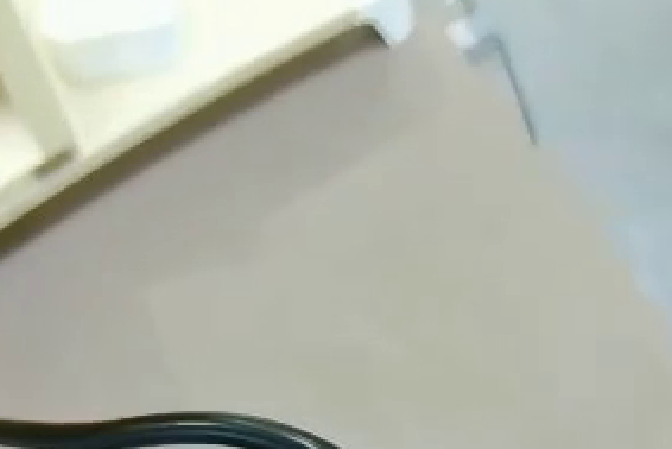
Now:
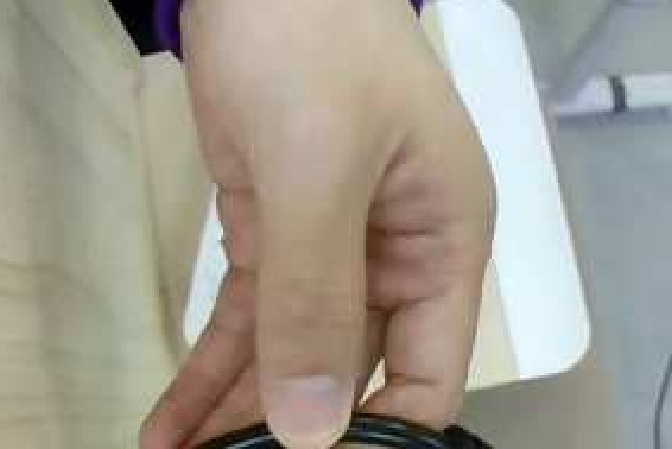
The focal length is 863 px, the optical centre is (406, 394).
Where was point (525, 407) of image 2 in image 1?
[381, 80]
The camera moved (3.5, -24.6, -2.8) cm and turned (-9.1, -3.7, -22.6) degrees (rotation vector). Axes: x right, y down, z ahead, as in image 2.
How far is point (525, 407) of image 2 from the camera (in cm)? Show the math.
In image 1: (381, 80)
Lens distortion: too large to triangulate
Depth by eye ≈ 47.0 cm
